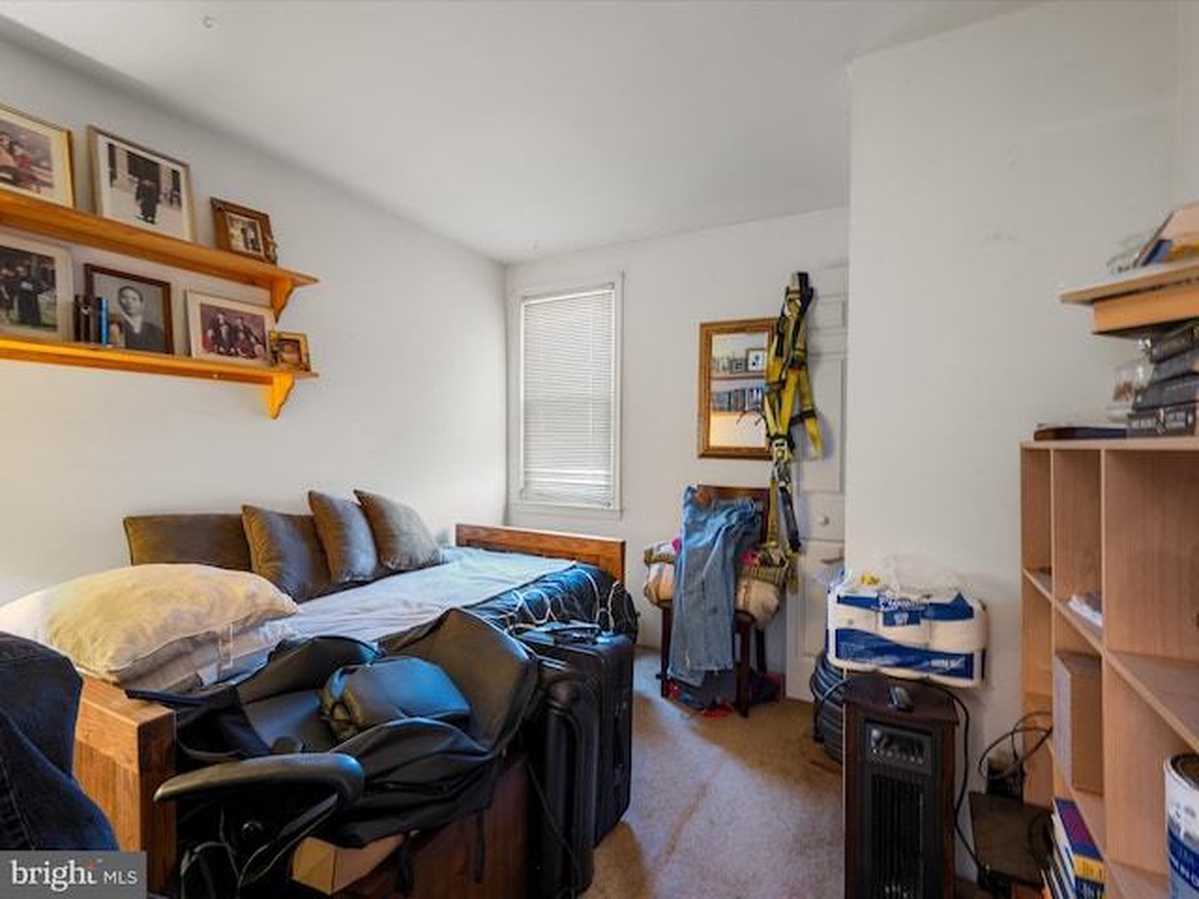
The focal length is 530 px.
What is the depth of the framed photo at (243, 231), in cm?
231.4
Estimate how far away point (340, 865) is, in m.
0.981
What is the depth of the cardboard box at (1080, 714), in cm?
108.7
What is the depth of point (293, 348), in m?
2.490
